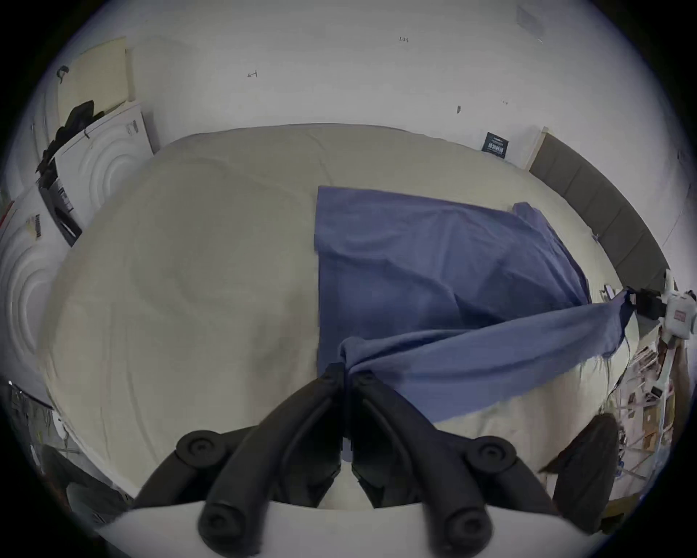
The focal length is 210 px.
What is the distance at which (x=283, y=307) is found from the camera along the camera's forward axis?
20.9cm

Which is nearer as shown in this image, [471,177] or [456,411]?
[456,411]

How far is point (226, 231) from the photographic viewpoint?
26.6cm

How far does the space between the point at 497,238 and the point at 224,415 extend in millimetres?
468

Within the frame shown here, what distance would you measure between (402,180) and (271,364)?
41.6cm

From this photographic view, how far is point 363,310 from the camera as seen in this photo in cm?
21.4

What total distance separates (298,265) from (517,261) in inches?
14.30

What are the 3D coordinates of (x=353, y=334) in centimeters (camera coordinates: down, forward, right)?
(5.3, 19.8, 0.4)

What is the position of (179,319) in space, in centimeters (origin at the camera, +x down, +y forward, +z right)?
(4.6, 18.4, -19.7)

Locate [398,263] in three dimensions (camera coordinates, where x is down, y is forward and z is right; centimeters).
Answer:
(-2.0, 24.9, 6.2)

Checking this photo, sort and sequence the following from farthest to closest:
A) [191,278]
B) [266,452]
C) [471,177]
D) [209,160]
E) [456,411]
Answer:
[471,177] → [209,160] → [191,278] → [456,411] → [266,452]

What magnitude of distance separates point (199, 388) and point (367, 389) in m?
0.18

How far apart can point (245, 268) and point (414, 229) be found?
0.789 ft

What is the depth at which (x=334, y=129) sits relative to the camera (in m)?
0.63

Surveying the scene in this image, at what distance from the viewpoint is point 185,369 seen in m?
0.15

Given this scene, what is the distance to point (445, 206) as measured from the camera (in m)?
0.34

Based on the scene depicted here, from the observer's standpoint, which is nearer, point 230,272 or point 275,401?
point 275,401

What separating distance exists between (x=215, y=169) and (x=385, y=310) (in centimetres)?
50.9

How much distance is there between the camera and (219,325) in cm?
18.8

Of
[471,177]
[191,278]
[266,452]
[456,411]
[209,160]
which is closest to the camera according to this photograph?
[266,452]

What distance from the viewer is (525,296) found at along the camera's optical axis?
240 mm

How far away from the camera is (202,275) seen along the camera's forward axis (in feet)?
0.72

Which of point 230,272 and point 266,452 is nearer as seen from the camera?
point 266,452
